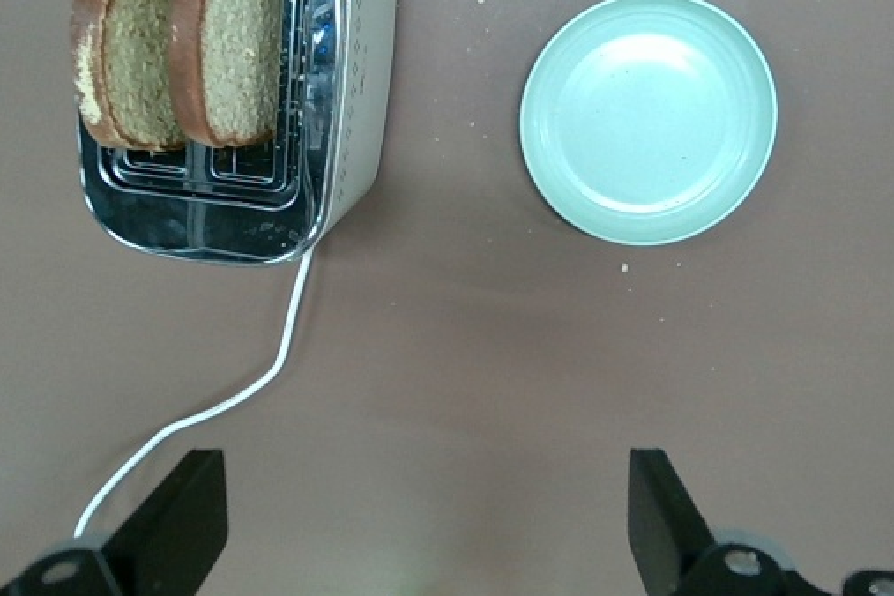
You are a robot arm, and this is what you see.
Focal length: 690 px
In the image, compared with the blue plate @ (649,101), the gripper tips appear lower.
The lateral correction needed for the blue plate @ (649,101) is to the right.
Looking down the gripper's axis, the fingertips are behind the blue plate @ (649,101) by 39.3 centimeters.
